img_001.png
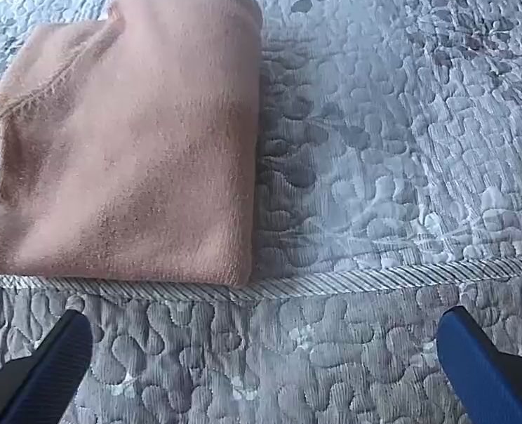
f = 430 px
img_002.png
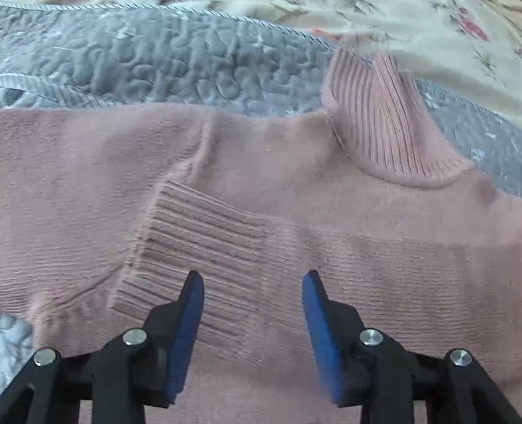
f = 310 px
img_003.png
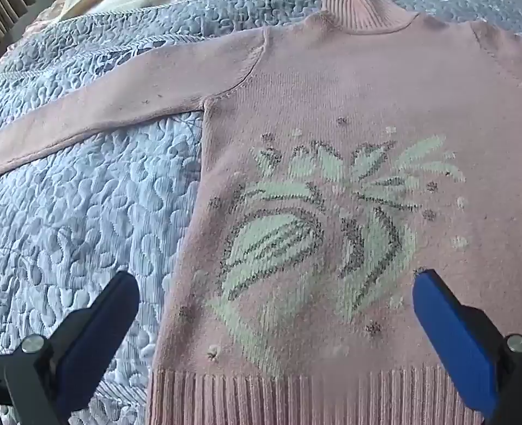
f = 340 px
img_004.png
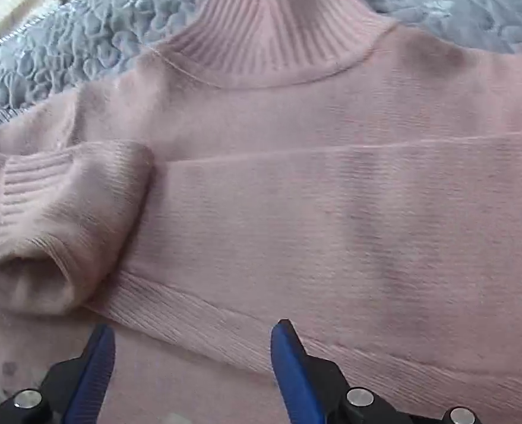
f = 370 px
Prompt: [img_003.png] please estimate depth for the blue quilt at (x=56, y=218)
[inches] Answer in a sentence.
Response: Its depth is about 12.7 in.

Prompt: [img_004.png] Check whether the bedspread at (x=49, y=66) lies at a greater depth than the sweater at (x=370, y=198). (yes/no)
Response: yes

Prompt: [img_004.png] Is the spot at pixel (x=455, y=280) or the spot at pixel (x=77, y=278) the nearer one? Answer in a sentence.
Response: The closer one is the spot at pixel (x=455, y=280).

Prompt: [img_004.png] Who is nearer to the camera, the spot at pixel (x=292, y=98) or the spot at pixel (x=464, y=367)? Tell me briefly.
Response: The spot at pixel (x=464, y=367), by the look of it.

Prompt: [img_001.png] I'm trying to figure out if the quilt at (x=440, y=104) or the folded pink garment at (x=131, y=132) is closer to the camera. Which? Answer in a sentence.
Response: That's the folded pink garment.

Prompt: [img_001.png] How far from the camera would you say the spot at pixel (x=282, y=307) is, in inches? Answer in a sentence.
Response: The depth is 12.5 in.

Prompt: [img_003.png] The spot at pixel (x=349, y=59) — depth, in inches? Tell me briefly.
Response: Roughly 16.4 in.

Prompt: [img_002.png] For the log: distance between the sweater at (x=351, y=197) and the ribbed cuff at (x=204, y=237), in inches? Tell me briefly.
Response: Straight line: 4.5 in.

